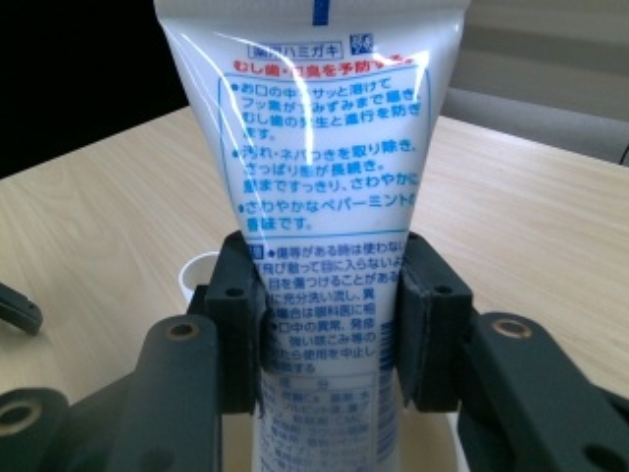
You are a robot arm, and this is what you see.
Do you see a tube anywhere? yes
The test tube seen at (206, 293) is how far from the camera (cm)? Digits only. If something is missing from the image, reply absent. absent
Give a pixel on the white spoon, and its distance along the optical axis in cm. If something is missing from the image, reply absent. absent
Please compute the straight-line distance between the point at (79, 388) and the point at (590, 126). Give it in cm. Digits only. 148.7
